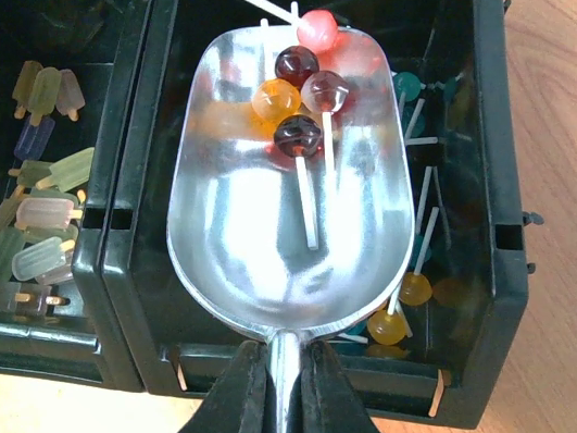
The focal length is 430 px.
depth reading for pixel column 290, row 203 (mm):
124
estimated depth of pixel column 115, row 104 (mm):
140
pixel column 290, row 203 distance from pixel column 115, row 104 (mm):
69
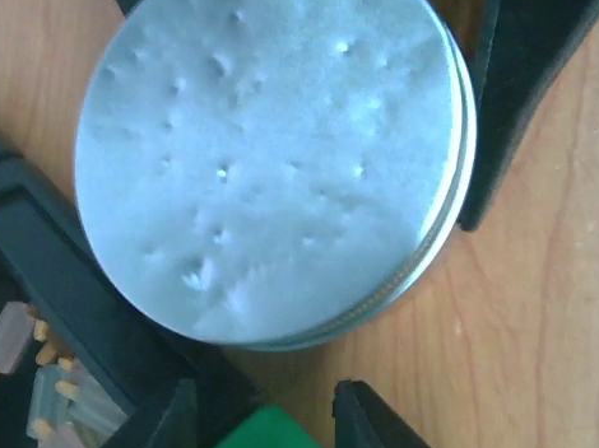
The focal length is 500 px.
depth reading for pixel column 232, row 110 (mm):
99
estimated depth of pixel column 157, row 219 (mm):
101
pixel column 232, row 110 distance from pixel column 365, row 71 (mm):
27
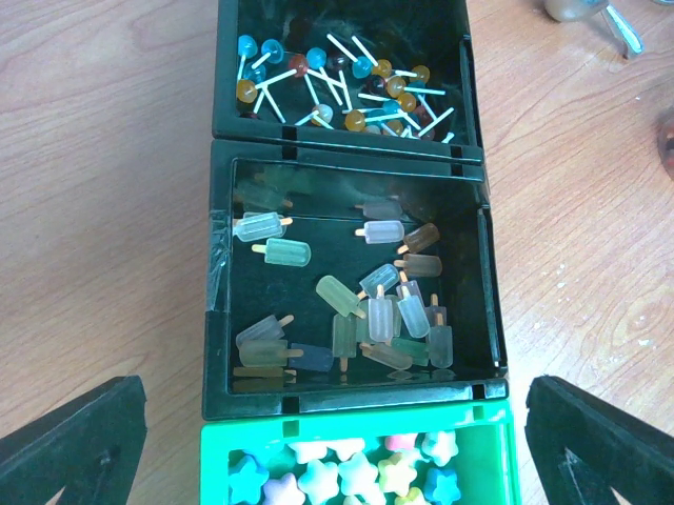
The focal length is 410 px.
depth reading for pixel column 457, row 420 (mm):
187
estimated depth of pixel column 608, row 457 (mm):
67
pixel column 401, row 316 distance from pixel column 608, row 457 (mm):
199
